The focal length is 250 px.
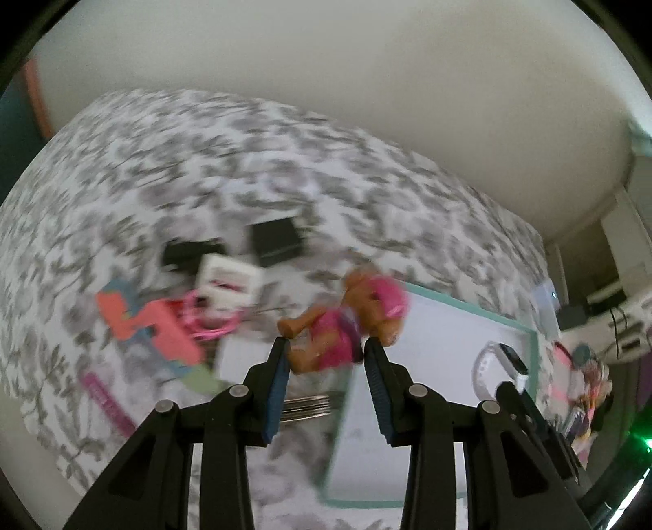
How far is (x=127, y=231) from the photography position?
0.766 feet

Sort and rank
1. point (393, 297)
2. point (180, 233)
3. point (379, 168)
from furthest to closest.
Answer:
point (379, 168), point (180, 233), point (393, 297)

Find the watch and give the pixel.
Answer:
(498, 363)

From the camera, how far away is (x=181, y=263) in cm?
21.4

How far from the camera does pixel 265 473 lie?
0.177 meters

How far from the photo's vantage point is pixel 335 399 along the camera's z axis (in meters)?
0.221

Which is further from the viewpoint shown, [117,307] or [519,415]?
[117,307]

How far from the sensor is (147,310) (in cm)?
17.5

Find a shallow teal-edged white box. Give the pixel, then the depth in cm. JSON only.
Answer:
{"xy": [525, 330], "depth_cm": 27.7}

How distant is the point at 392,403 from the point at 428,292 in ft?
0.682

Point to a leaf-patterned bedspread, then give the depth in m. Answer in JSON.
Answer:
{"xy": [204, 163], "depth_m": 0.297}

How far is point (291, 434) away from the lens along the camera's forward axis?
0.653 feet

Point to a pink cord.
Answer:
(204,323)

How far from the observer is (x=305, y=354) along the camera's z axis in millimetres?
106

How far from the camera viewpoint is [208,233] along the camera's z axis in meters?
0.257

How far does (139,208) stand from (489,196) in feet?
2.123

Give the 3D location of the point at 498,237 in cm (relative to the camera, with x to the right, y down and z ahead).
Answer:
(31.4, -7.7, 37.0)

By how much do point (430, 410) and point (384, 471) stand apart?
20.6 centimetres

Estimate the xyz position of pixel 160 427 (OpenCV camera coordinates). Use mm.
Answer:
(-47, 42, 51)

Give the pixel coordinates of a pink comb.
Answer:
(108, 398)

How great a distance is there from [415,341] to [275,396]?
0.708ft
